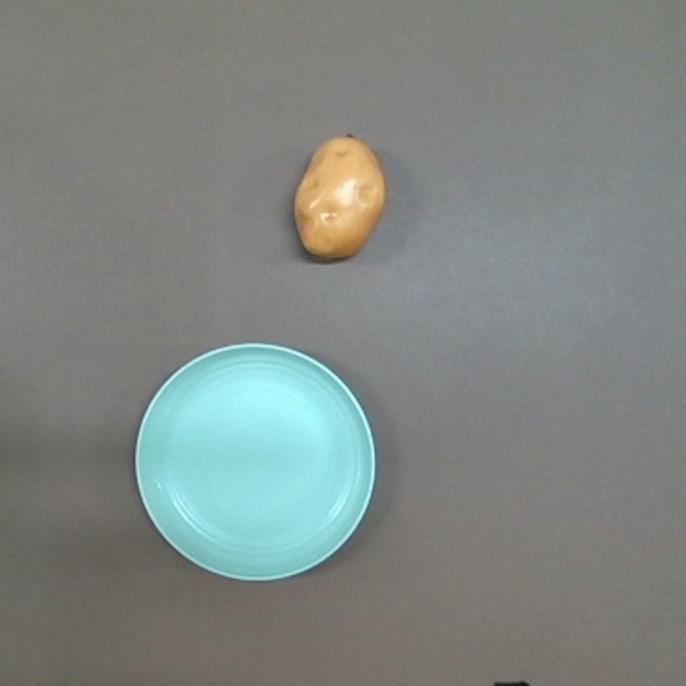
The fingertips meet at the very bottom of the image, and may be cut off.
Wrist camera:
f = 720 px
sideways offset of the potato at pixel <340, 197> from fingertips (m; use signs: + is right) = 0.012
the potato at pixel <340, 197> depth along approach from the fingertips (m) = 0.407
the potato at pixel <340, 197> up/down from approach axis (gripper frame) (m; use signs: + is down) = -0.180
